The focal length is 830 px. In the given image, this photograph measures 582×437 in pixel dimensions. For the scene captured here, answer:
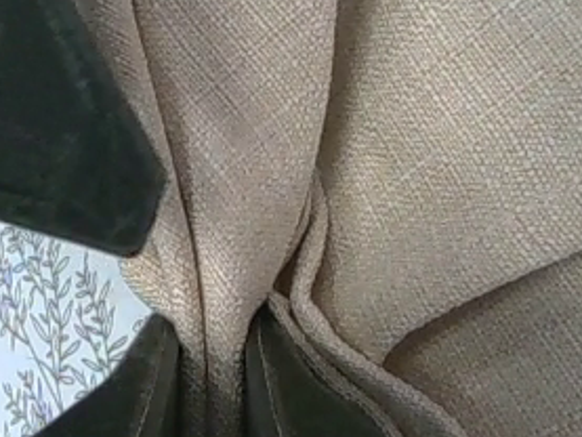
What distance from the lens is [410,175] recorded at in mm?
139

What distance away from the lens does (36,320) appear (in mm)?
200

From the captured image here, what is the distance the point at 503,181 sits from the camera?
0.130m

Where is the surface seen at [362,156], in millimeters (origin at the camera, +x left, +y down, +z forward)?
(-12, -11, 144)

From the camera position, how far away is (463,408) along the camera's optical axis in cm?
13.5

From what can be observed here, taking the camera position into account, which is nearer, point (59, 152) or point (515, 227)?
point (59, 152)

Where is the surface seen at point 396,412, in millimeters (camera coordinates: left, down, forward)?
(-17, 32, 139)

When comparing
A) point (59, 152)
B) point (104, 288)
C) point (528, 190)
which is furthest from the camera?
point (104, 288)

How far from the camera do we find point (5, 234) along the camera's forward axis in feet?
0.683

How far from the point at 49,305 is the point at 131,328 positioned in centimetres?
3.0

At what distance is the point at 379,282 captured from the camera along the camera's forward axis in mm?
143

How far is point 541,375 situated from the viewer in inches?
5.03

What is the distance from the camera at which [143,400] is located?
9.8 centimetres

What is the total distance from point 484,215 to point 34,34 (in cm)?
7.4

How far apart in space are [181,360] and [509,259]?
52 mm

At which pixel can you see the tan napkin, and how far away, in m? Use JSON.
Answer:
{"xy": [559, 28], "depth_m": 0.125}

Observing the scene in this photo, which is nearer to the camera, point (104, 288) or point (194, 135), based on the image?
point (194, 135)

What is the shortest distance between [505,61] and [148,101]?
56mm
